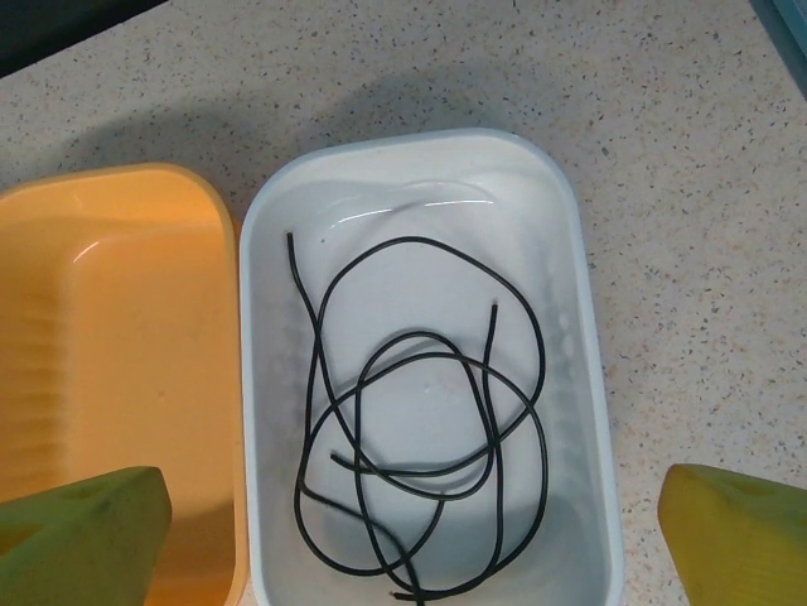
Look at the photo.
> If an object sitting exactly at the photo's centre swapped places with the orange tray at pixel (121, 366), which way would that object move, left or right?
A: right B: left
B: left
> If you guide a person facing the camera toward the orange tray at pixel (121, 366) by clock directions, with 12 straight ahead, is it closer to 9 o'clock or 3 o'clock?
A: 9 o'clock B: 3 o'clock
B: 3 o'clock
